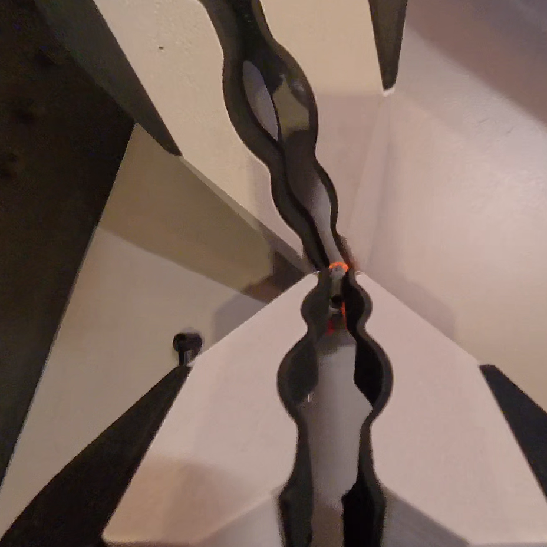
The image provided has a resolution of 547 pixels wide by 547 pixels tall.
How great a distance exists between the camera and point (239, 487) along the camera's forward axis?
69 mm

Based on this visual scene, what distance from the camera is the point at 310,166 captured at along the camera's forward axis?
0.193 metres

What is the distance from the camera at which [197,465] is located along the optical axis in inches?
2.87

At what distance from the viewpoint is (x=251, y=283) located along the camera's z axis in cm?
19.2

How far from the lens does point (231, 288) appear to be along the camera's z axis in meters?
0.192

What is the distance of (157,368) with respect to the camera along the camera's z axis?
0.625 ft

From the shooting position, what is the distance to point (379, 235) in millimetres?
188

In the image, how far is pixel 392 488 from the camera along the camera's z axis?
0.066 m
